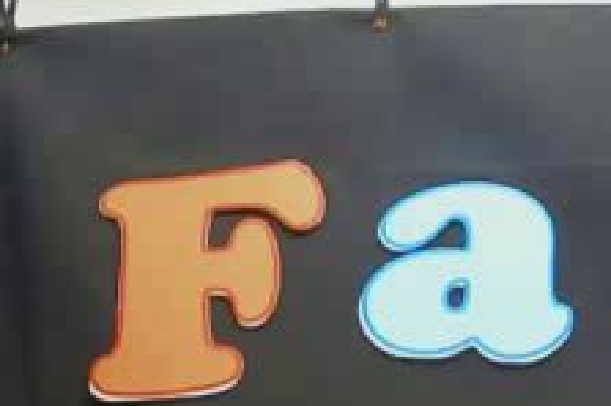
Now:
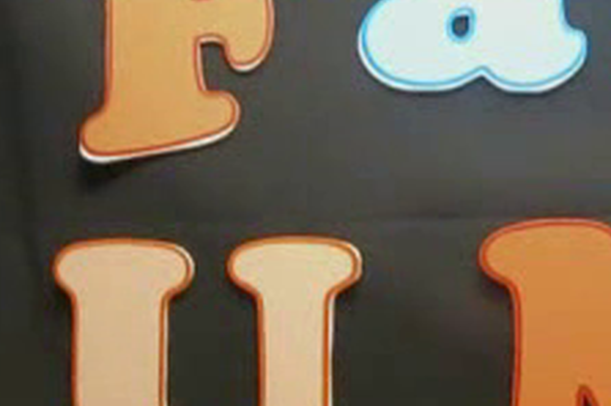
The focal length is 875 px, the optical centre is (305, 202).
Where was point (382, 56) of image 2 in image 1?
[381, 322]
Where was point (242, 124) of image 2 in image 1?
[245, 378]
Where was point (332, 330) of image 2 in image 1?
out of view
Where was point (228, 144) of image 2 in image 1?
[231, 395]
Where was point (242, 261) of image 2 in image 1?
out of view
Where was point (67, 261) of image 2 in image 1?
out of view
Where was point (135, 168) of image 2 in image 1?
out of view
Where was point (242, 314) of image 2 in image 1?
out of view
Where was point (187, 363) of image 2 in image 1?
out of view
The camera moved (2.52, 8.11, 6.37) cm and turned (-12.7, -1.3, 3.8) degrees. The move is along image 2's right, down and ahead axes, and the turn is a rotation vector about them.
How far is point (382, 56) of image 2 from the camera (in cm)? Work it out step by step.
Same point in image 1: (381, 322)
Lens distortion: too large to triangulate
Depth ≈ 76.0 cm
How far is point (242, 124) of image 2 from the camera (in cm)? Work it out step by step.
Same point in image 1: (245, 378)
Lens distortion: too large to triangulate
Depth ≈ 77.9 cm
